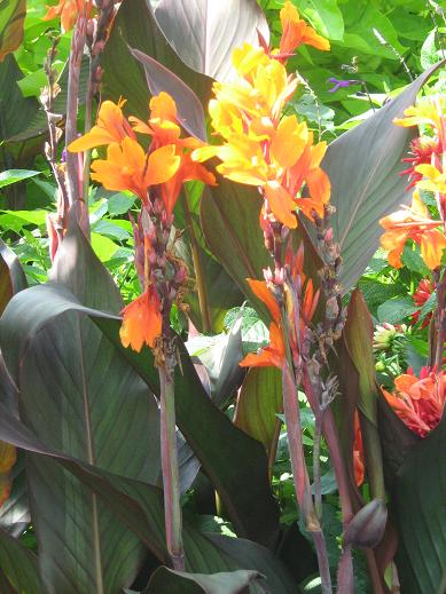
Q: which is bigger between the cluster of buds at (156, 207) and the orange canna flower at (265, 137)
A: The cluster of buds is bigger.
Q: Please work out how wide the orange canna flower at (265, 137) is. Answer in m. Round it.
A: roughly 0.1 meters
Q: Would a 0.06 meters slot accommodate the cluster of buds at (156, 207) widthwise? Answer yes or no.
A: no
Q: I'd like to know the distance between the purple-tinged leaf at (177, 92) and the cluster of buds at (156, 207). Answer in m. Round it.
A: roughly 0.3 meters
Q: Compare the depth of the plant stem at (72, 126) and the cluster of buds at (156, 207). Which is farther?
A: I'd go with the plant stem.
